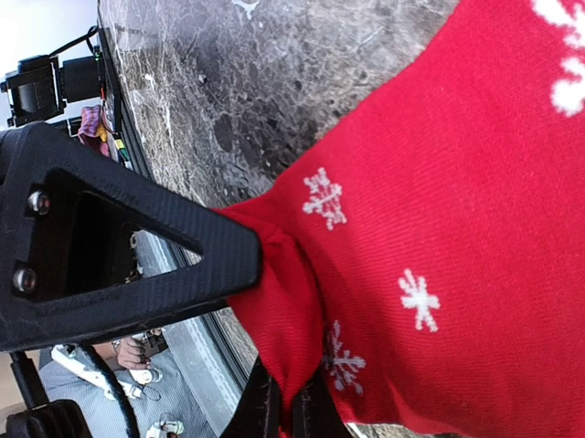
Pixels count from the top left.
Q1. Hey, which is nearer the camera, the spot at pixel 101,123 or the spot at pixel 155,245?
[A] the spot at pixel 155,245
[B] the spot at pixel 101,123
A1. [A]

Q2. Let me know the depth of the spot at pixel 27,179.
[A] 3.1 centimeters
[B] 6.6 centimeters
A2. [B]

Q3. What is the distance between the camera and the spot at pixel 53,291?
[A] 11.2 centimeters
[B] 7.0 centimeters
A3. [B]

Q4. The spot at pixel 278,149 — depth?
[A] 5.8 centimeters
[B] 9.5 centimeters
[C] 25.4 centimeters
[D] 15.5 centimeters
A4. [B]

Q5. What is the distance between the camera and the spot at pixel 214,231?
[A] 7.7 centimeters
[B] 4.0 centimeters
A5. [A]

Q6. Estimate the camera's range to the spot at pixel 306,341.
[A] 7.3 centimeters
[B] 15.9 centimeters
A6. [A]

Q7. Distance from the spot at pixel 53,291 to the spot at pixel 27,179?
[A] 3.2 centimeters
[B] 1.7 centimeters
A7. [A]

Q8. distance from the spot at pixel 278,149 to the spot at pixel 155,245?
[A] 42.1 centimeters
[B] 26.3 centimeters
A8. [B]

